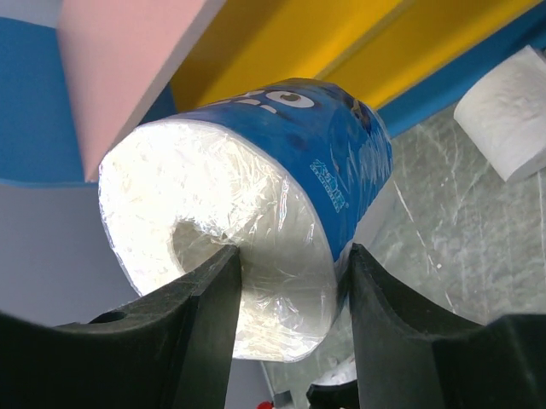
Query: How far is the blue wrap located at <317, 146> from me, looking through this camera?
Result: About 13.8 cm.
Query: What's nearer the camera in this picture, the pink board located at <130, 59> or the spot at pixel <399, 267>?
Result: The pink board located at <130, 59> is in front.
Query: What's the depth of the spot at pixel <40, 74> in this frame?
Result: That's 43.1 cm.
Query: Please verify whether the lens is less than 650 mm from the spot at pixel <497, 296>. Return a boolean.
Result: true
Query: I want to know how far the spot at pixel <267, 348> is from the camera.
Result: Depth: 15.1 cm.
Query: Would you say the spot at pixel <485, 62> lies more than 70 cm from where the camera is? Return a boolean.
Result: false
